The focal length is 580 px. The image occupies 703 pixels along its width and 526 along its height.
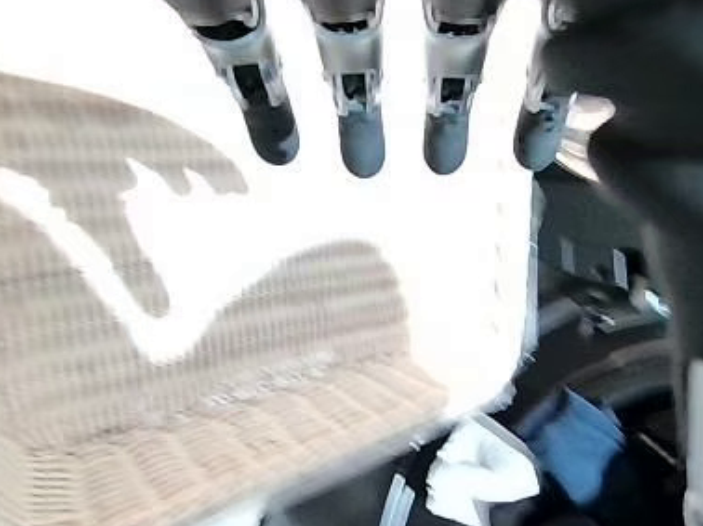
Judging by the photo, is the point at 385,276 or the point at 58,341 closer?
the point at 58,341

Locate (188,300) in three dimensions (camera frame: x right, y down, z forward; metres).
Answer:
(-0.092, 0.022, 0.338)

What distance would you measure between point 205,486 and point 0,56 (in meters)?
0.216

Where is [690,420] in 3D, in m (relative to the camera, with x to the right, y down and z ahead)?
(0.043, 0.020, 0.072)

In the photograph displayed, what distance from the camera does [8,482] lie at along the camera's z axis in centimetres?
27.3

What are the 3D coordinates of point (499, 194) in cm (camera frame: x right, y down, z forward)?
(9.5, -4.3, 37.8)

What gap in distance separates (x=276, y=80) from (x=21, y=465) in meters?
0.248

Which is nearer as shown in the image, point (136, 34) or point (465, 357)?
point (136, 34)

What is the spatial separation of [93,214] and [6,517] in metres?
0.146

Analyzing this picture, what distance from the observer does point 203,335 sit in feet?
1.132

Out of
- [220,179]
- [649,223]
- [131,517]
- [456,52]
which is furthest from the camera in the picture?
[220,179]

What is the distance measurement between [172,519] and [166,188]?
0.169 meters

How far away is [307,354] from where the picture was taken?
0.388 meters

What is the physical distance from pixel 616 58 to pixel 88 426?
0.322 m

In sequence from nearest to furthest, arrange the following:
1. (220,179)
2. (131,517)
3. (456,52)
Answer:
(456,52) < (131,517) < (220,179)

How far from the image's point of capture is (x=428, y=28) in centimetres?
14.2

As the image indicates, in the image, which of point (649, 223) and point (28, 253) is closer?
point (649, 223)

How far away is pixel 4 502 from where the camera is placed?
10.27 inches

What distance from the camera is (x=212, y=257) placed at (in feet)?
1.127

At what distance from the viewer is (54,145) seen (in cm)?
29.3

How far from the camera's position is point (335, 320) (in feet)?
1.306

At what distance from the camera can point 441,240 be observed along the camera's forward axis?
41.4 centimetres

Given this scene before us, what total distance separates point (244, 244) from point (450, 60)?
0.228 m
